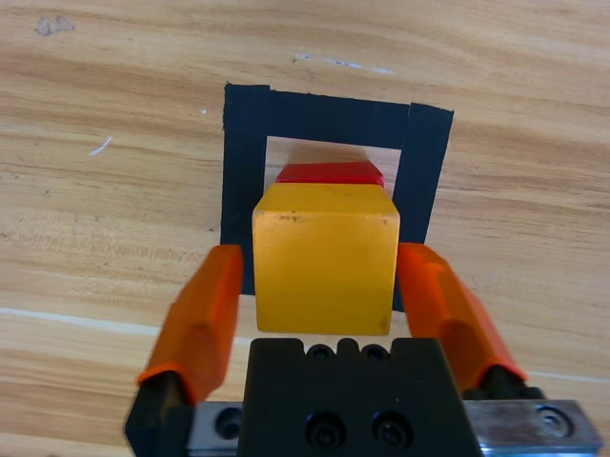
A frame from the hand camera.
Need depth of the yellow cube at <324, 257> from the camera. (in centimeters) 10.3 cm
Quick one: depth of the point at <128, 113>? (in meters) 0.171 m
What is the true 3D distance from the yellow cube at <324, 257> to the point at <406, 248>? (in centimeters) 4.9 cm
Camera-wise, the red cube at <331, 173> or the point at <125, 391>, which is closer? the red cube at <331, 173>
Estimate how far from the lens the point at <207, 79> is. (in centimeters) 16.5 cm
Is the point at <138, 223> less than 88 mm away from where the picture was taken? no
